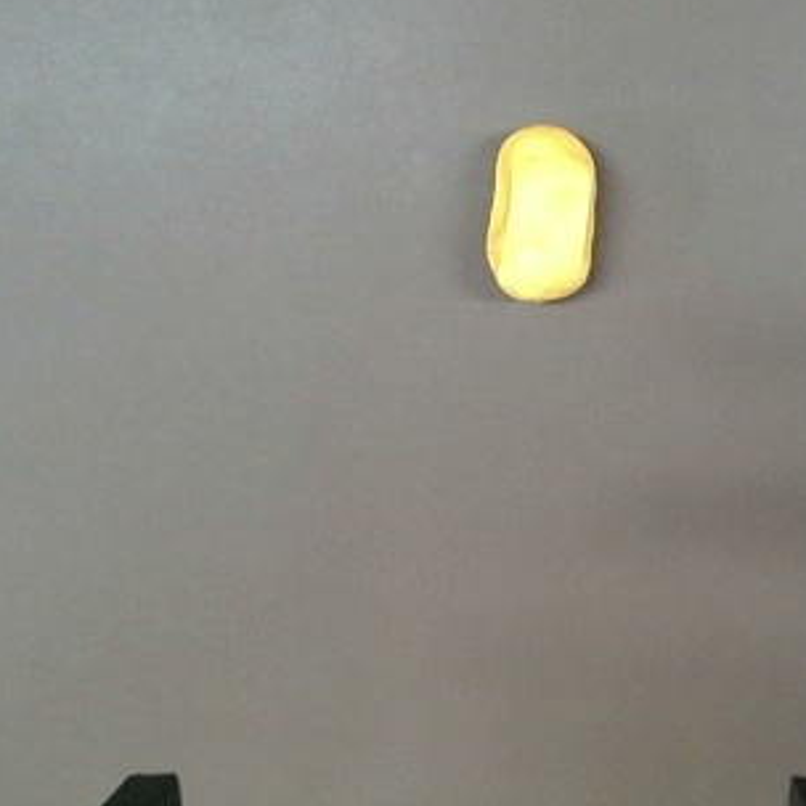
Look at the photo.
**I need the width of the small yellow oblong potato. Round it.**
~0.05 metres.

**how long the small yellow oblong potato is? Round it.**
~0.09 metres.

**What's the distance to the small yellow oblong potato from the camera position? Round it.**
~0.53 metres.

